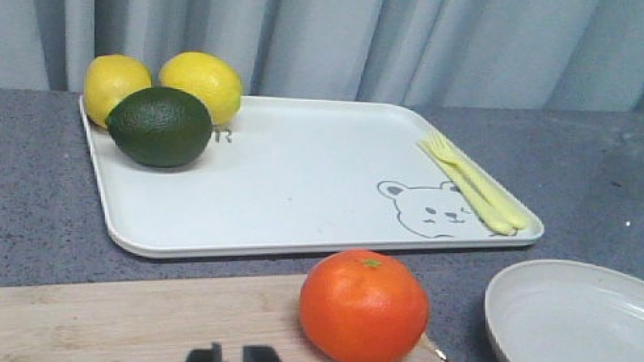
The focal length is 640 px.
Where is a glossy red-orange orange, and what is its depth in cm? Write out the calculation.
Position in the image: (365, 308)
Opposite edges: (305, 280), (419, 336)
Apparent size = √((419 − 305)² + (336 − 280)²) = 127 px
True size ≈ 6.9 cm
Distance from the camera = focal length × true size ÷ apparent size = 640 × 6.9 ÷ 127 = 34.8 cm
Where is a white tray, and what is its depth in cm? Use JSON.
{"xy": [303, 176], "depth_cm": 57.7}
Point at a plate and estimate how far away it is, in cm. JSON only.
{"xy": [565, 320], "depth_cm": 47.1}
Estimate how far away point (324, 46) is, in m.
0.71
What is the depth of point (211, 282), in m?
0.41
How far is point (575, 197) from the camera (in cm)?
66.1
